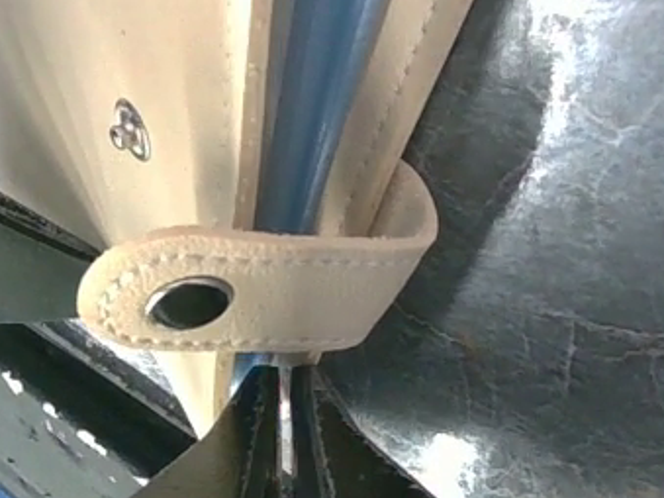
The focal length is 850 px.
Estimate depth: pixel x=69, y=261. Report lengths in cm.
14.4 cm or so.
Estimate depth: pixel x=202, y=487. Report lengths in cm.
8.8 cm or so.
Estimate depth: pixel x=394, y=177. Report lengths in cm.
11.9 cm or so.
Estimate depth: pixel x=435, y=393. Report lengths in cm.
13.4 cm or so.
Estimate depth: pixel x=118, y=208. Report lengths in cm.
13.9 cm or so.
